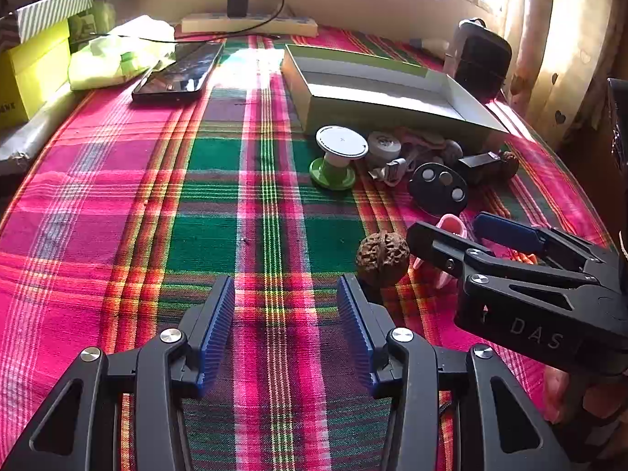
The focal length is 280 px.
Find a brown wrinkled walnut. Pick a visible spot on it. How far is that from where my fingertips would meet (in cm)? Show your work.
Where the fingertips would meet: pixel (284, 282), depth ≈ 13.1 cm
Brown wrinkled walnut: pixel (382, 254), depth ≈ 13.0 cm
Forward = object depth − fingertip depth = 13.0 − 13.1 = -0.1 cm
Right of the fingertips ≈ 4.8 cm
Down from the fingertips ≈ -1.3 cm
Total distance = √(forward² + right² + down²) = √((-0.1)² + 4.8² + (-1.3)²) = 5.0 cm
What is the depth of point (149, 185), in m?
0.17
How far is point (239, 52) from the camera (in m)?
0.35
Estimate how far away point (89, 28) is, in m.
0.32
